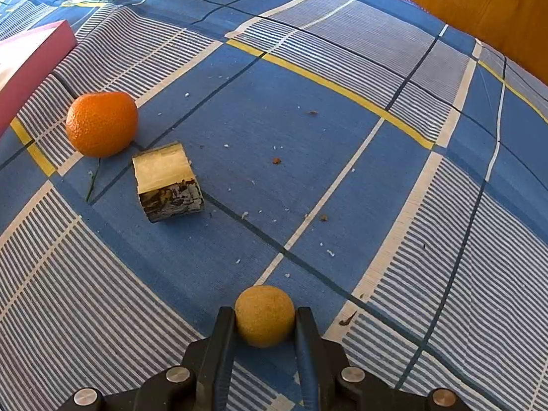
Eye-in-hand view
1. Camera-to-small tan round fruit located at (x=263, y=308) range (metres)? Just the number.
0.110
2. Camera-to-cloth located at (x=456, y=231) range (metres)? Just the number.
0.140
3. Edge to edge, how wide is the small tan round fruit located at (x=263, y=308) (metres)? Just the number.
0.022
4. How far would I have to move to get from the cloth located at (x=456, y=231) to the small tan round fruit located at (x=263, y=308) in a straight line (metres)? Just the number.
0.111
